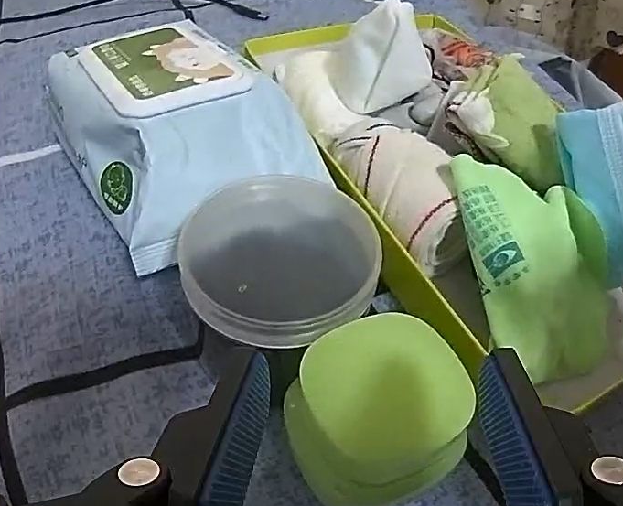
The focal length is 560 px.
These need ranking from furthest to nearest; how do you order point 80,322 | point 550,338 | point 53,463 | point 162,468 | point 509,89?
point 509,89 → point 80,322 → point 550,338 → point 53,463 → point 162,468

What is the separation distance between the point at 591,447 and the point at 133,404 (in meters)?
0.173

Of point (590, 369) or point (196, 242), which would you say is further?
point (590, 369)

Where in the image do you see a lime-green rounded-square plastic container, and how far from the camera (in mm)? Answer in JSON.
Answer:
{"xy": [381, 415], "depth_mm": 152}

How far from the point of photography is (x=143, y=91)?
9.00 inches

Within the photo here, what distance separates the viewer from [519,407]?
94mm

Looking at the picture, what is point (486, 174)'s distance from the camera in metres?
0.234

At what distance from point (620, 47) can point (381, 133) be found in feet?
2.866

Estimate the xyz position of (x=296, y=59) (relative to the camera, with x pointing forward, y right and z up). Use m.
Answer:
(0.343, -0.011, 0.123)

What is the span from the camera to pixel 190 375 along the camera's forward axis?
0.718ft

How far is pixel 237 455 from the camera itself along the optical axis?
3.69 inches

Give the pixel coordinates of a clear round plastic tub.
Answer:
(280, 259)

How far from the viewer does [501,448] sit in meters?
0.099

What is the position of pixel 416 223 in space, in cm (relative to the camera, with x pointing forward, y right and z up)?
(23.2, 4.4, 1.2)

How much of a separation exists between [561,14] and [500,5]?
0.135 metres

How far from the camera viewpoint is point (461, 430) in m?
0.150

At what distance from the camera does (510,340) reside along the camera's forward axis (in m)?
0.203

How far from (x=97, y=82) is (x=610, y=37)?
0.954 metres

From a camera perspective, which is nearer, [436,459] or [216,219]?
[436,459]
